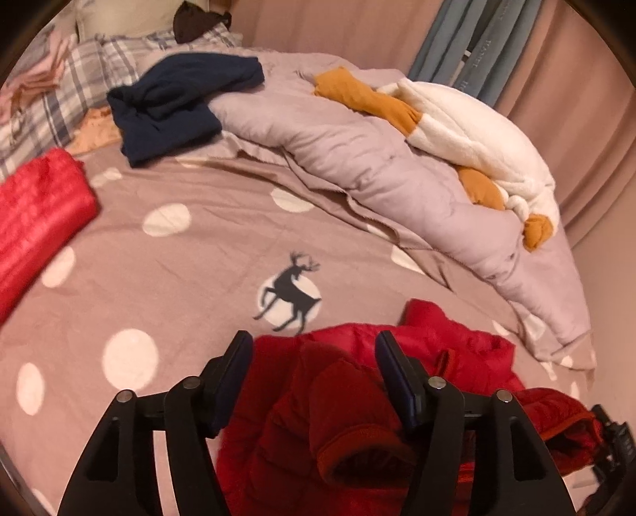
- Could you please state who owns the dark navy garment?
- The photo does not show who owns the dark navy garment.
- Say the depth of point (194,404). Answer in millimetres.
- About 63 mm.
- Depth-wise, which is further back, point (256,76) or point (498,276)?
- Point (256,76).
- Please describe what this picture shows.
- The picture shows a robot's or hand-held gripper's black fingers in front of a bed with dotted bedding, on which red, navy, and white-and-mustard items of clothing or fabric are lying, with curtains in the background.
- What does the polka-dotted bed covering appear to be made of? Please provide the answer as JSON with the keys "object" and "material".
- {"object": "polka-dotted bed covering", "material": "fabric"}
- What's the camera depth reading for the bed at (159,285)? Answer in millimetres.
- About 236 mm.
